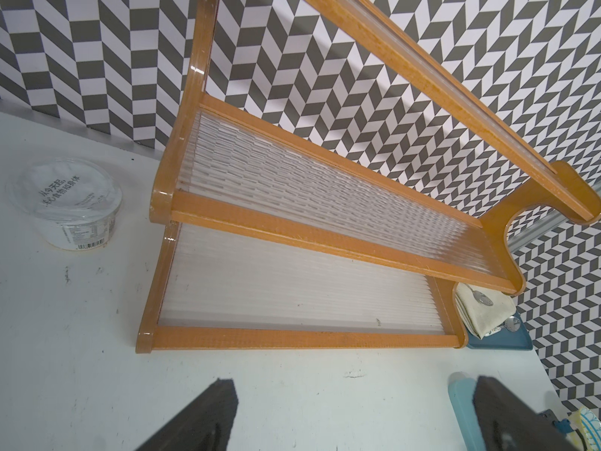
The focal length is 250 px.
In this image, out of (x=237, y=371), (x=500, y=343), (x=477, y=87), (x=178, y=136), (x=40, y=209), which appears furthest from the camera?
(x=500, y=343)

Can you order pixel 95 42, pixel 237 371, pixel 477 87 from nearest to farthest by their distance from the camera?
1. pixel 237 371
2. pixel 95 42
3. pixel 477 87

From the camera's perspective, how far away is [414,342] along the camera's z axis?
0.381 m

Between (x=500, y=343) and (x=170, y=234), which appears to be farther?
(x=500, y=343)

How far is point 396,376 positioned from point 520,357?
1.361 feet

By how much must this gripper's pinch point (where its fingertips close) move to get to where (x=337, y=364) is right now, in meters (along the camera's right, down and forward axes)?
(0.038, 0.126, 0.246)

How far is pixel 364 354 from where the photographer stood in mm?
359

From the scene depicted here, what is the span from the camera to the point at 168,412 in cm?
25.1

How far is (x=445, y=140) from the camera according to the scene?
1.404 ft

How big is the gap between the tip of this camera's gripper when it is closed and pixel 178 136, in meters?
0.182

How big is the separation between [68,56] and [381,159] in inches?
16.61

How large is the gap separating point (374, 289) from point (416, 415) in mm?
183

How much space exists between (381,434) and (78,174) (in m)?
0.434

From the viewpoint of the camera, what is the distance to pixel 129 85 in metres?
0.354

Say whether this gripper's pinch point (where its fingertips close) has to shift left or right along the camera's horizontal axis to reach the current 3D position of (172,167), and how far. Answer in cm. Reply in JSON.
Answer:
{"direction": "left", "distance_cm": 9.5}

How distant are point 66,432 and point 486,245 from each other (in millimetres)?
555

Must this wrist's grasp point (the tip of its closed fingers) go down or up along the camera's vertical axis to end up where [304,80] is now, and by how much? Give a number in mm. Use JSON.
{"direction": "up", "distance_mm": 237}

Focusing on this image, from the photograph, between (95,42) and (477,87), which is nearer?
(95,42)

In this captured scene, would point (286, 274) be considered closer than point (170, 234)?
No

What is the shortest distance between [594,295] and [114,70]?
1.026 metres

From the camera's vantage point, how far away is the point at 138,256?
0.314 meters

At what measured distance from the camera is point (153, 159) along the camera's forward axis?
0.388 metres

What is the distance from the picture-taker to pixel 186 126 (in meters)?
0.202

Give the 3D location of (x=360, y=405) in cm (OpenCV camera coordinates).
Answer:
(8.1, 22.6, 31.9)

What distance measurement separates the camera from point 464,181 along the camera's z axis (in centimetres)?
49.9

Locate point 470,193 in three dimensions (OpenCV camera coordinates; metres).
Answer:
(0.388, -0.068, 0.527)

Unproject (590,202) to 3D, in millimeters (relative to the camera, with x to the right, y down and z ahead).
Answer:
(401, -32, 293)
